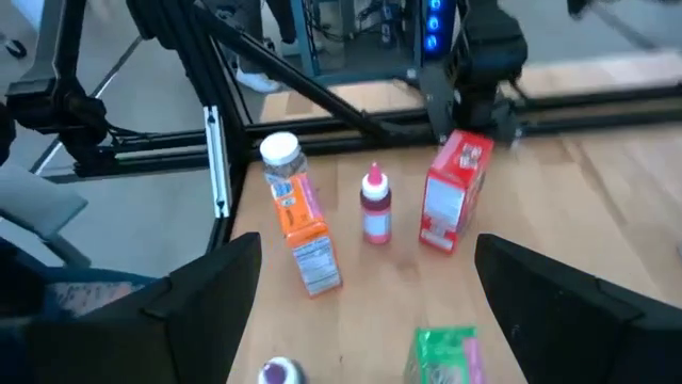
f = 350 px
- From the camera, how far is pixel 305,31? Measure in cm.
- 171 cm
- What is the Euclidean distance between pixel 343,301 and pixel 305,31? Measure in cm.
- 162 cm
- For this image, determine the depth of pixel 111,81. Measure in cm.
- 250 cm
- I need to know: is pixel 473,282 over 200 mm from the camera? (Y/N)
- Y
